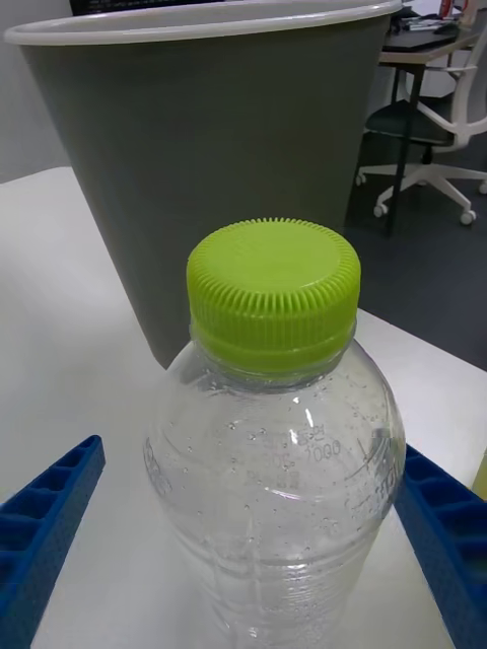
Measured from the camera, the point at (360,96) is 7.7 inches away.
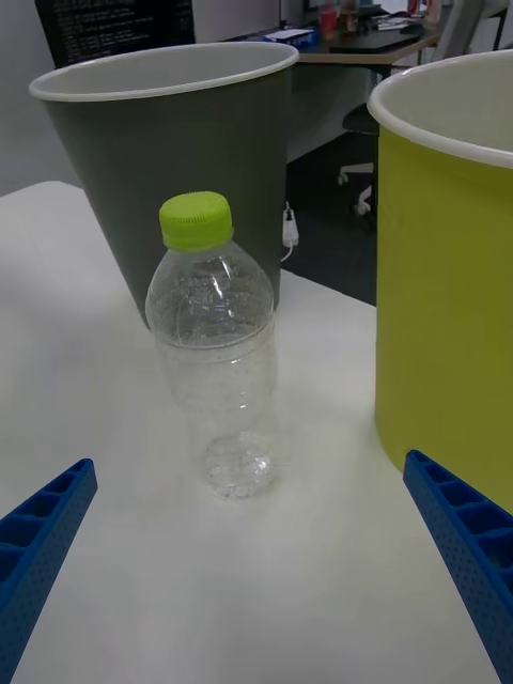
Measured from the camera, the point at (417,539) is 10.4 inches away.
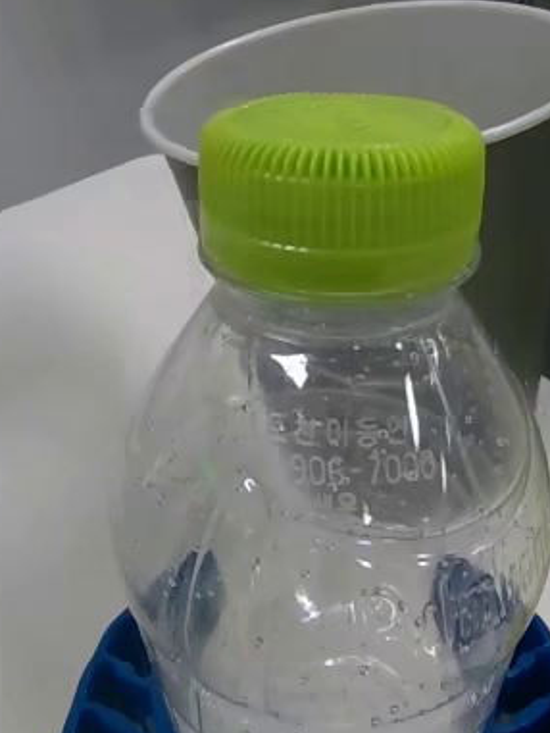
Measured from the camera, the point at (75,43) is 63.9 inches away.
